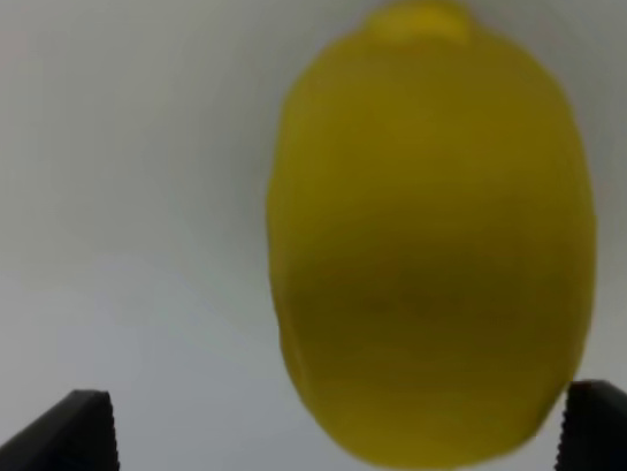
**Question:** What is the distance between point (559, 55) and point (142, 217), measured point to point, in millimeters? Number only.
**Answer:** 116

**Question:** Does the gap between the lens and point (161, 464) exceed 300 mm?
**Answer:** no

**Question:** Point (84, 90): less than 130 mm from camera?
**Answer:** no

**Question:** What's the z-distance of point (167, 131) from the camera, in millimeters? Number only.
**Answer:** 185

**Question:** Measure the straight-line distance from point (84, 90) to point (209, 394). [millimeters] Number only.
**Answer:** 95

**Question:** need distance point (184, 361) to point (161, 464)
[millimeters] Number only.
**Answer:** 38

